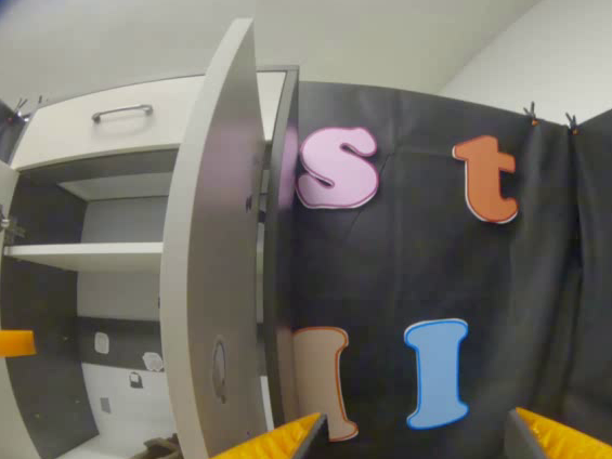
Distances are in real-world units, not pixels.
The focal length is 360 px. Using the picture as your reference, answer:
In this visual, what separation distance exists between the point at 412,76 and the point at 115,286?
2369mm

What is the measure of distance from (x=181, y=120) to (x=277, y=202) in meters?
0.217

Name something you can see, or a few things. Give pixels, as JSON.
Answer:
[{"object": "shoe", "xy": [157, 455]}]

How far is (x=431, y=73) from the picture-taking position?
2173mm

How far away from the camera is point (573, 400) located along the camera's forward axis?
0.596 meters

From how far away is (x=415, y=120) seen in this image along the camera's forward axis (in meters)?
0.842

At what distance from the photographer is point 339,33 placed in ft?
6.205

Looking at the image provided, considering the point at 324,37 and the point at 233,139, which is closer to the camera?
the point at 233,139

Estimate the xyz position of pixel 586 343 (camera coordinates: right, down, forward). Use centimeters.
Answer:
(69.3, 32.1, 62.2)

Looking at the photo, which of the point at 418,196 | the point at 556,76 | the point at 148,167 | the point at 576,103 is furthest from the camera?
the point at 556,76

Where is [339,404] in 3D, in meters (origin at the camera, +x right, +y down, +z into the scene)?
(0.052, 0.431, 0.677)

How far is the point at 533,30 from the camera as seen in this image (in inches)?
50.19

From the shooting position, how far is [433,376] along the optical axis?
69.1cm

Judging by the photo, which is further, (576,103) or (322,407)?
(576,103)

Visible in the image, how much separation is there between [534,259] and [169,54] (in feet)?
7.978

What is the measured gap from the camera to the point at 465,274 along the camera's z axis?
0.740 m

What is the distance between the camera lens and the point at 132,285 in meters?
0.701

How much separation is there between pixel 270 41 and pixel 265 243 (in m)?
2.116
